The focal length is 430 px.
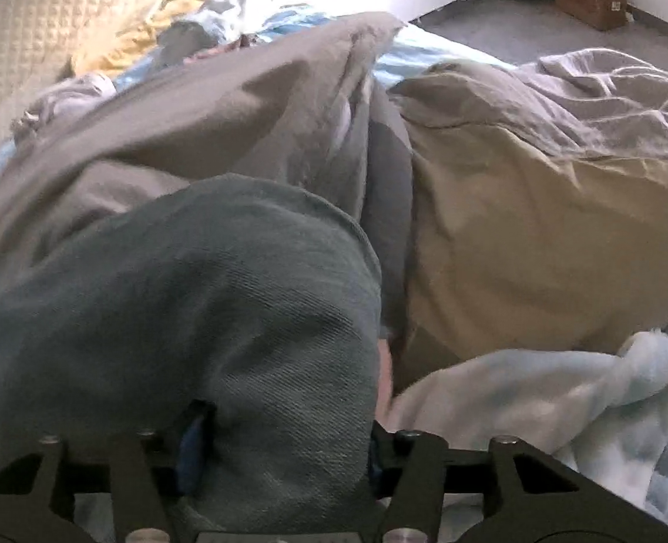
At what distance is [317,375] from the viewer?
10.8 centimetres

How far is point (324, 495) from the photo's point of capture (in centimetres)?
9.2

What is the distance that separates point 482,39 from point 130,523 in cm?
164.9

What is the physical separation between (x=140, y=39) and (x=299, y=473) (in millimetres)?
1285

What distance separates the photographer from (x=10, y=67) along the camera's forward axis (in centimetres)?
107.9

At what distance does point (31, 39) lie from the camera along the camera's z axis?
1.070 meters

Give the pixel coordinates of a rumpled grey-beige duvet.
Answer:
[224,116]

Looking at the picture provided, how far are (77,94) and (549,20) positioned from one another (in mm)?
1589

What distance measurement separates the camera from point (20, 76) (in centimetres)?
112.2

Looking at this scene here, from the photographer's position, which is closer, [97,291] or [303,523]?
[303,523]

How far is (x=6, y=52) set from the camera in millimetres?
1043

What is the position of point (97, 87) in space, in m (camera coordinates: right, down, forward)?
(-0.480, -0.403, 0.764)

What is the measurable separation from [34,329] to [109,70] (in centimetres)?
117.0

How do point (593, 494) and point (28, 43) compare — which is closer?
point (593, 494)

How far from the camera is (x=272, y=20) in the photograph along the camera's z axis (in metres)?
0.765

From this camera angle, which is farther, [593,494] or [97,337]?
[97,337]

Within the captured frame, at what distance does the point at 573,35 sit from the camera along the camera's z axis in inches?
48.80

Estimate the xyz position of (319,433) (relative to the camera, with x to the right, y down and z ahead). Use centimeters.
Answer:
(-0.3, 3.9, 10.0)
